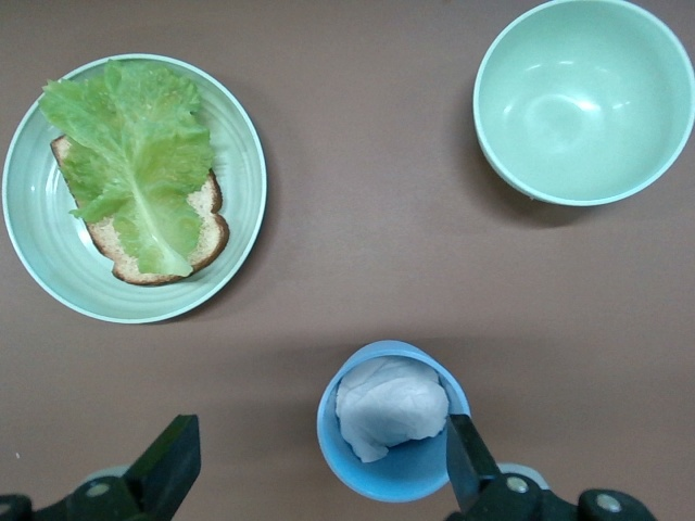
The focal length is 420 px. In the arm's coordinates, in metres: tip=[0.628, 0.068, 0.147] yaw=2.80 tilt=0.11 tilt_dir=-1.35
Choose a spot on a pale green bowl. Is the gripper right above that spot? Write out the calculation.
Pale green bowl: at (584, 89)
Where the gripper would land: (340, 378)
Gap right in the image ≈ 0.173 m
Gap up in the image ≈ 0.186 m
Image right, in the arm's axes = (cos(yaw), sin(yaw)) = (cos(2.80), sin(2.80)) = (-0.942, 0.335)
Image up, in the arm's axes = (-sin(yaw), cos(yaw)) = (-0.335, -0.942)
Move = gap right × image right + gap up × image up = 0.173 × (-0.942, 0.335) + 0.186 × (-0.335, -0.942) = (-0.225, -0.117) m
Goal = tip + move = (0.628, 0.068) + (-0.225, -0.117) = (0.403, -0.049) m
Distance to move = √((-0.225)² + (-0.117)²) = 0.254 m
Lined up (within 0.02 m)? 0.254 ≥ 0.02, so no
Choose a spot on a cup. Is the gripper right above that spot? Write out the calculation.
Cup: at (411, 472)
Where the gripper would land: (340, 378)
Gap right in the image ≈ 0.038 m
Gap up in the image ≈ -0.054 m
Image right, in the arm's axes = (cos(yaw), sin(yaw)) = (cos(2.80), sin(2.80)) = (-0.942, 0.335)
Image up, in the arm's axes = (-sin(yaw), cos(yaw)) = (-0.335, -0.942)
Move = gap right × image right + gap up × image up = 0.038 × (-0.942, 0.335) + (-0.054) × (-0.335, -0.942) = (-0.018, 0.064) m
Goal = tip + move = (0.628, 0.068) + (-0.018, 0.064) = (0.610, 0.132) m
Distance to move = √((-0.018)² + 0.064²) = 0.066 m
Lined up (within 0.02 m)? 0.066 ≥ 0.02, so no
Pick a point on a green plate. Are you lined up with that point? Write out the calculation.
Green plate: at (51, 241)
Where the gripper would land: (340, 378)
Gap right in the image ≈ -0.227 m
Gap up in the image ≈ 0.085 m
Image right, in the arm's axes = (cos(yaw), sin(yaw)) = (cos(2.80), sin(2.80)) = (-0.942, 0.335)
Image up, in the arm's axes = (-sin(yaw), cos(yaw)) = (-0.335, -0.942)
Move = gap right × image right + gap up × image up = -0.227 × (-0.942, 0.335) + 0.085 × (-0.335, -0.942) = (0.185, -0.156) m
Goal = tip + move = (0.628, 0.068) + (0.185, -0.156) = (0.813, -0.088) m
Distance to move = √(0.185² + (-0.156)²) = 0.242 m
Lined up (within 0.02 m)? 0.242 ≥ 0.02, so no
